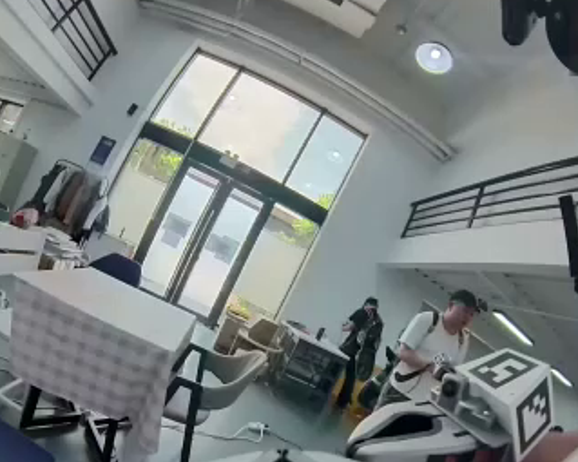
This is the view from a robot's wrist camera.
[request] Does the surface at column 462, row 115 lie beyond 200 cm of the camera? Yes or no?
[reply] yes
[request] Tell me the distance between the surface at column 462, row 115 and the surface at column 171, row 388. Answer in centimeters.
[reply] About 608.3 cm, straight-line.
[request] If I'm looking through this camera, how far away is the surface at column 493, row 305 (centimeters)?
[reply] Around 383.3 cm.
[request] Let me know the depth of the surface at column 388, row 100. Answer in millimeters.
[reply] Its depth is about 4912 mm.
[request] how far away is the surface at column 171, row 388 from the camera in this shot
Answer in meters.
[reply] It's about 0.891 m away.
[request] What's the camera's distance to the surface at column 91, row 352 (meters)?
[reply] That's 0.773 m.
